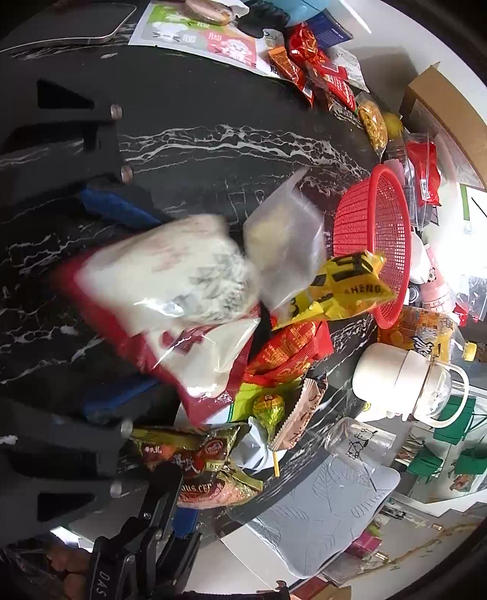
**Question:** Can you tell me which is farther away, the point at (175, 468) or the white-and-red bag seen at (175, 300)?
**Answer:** The point at (175, 468)

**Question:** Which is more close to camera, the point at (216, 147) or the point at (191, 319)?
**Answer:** The point at (191, 319)

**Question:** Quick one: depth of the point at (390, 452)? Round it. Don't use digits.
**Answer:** One hundred thirty centimetres

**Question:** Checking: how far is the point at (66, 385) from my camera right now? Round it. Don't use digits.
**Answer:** Ten centimetres

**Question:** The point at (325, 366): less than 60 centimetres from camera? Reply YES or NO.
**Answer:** YES

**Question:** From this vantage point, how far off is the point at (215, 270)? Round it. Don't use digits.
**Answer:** Nine centimetres

